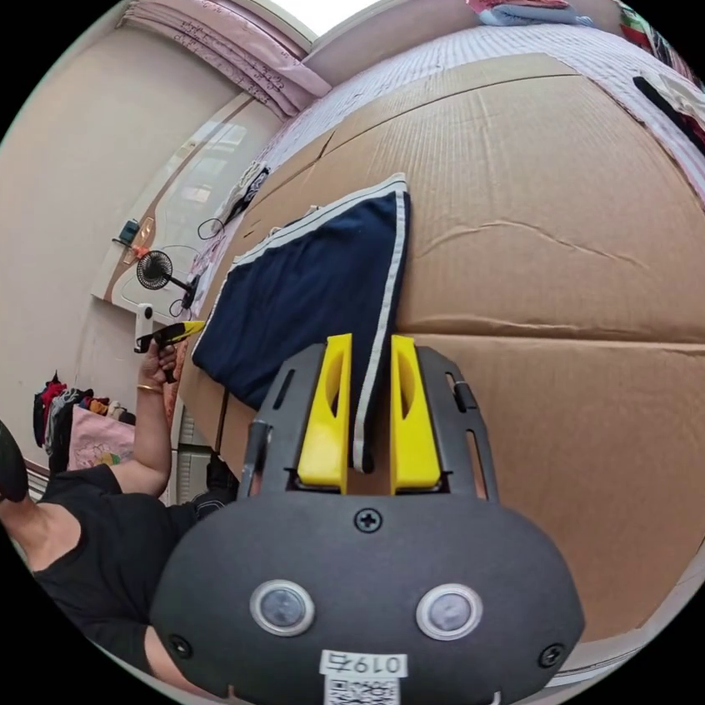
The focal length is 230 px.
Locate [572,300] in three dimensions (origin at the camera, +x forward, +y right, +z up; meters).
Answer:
(0.149, 0.198, 0.044)

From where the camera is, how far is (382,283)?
273mm

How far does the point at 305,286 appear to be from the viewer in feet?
1.236

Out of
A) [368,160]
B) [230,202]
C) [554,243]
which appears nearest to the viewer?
[554,243]

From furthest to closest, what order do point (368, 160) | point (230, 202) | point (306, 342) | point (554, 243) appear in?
point (230, 202) → point (368, 160) → point (306, 342) → point (554, 243)

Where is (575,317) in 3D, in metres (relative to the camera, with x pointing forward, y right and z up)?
(0.146, 0.196, 0.027)

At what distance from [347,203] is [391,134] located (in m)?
0.295

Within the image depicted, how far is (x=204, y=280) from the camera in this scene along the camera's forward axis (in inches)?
46.68

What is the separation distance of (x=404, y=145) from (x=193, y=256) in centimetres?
184.4

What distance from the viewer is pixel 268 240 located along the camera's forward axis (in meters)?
0.556

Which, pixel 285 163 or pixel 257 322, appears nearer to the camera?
pixel 257 322

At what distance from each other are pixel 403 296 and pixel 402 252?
56 mm

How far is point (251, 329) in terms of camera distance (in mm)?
459

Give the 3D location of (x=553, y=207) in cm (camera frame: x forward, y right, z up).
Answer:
(16.7, 22.3, 15.9)

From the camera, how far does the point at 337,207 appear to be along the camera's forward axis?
38.8 cm

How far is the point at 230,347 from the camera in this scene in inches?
19.49

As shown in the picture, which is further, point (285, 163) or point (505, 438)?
point (285, 163)

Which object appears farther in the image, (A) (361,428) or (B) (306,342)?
(B) (306,342)

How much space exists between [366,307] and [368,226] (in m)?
0.130

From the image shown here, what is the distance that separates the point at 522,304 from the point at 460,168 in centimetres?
25.0

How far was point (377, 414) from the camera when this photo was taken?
0.841ft

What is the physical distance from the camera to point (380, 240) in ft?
0.949

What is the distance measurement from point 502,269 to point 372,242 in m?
0.173
